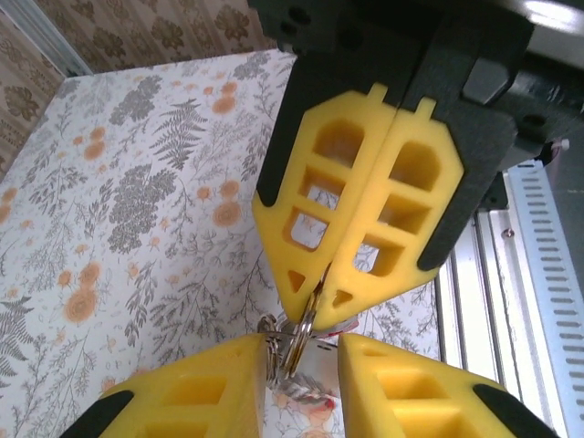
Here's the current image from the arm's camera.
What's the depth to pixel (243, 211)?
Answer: 473mm
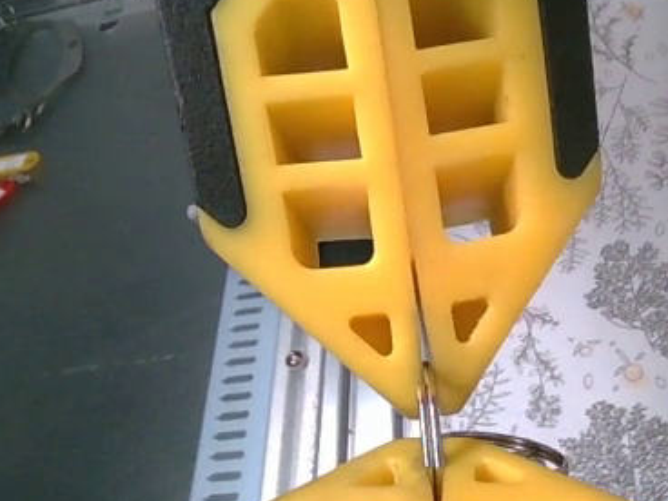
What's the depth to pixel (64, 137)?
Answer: 607mm
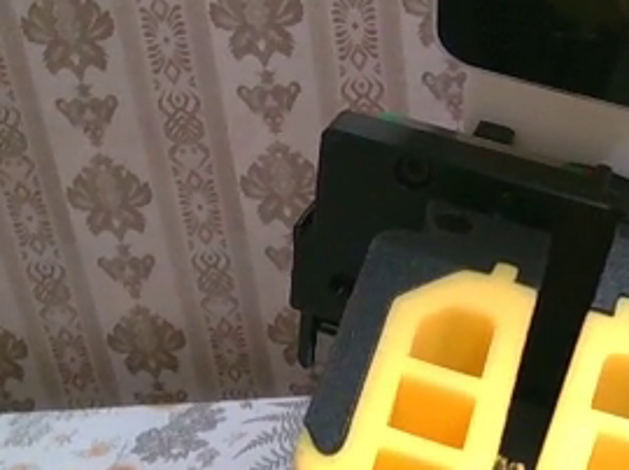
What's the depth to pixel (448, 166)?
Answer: 149mm
